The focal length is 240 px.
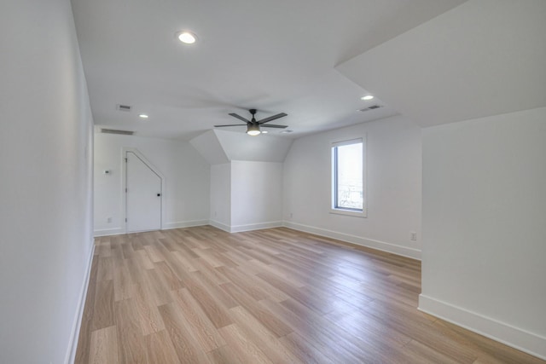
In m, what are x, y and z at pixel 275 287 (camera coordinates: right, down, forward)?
(0.03, 1.27, 2.87)

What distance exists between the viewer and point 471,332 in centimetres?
203

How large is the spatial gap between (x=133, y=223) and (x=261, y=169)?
3482mm

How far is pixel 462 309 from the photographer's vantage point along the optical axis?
83.2 inches

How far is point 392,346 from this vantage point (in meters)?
1.86

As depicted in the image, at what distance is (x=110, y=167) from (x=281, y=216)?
4.45 m

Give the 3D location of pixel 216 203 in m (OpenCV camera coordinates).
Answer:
(-1.61, 0.60, 6.77)

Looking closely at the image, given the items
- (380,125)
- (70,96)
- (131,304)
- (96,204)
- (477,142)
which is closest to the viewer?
(70,96)

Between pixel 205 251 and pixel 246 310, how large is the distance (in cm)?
222

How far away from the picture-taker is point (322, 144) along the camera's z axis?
5.63 m

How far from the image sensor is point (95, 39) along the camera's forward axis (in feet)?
6.44

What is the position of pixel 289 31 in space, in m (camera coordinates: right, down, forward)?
(0.13, -1.17, 1.85)

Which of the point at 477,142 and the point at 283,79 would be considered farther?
the point at 283,79

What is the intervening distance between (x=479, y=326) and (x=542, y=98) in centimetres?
185

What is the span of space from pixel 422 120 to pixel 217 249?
3.83 m

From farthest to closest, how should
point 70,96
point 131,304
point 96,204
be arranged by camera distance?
1. point 96,204
2. point 131,304
3. point 70,96

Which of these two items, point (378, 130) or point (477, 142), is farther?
point (378, 130)

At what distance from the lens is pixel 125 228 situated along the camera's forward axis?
5793 mm

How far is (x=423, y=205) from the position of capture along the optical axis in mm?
2396

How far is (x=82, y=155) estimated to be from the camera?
248 cm

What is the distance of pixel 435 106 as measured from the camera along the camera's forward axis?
6.93 feet

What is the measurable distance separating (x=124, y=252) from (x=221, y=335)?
3.20 m

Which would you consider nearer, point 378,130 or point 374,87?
point 374,87
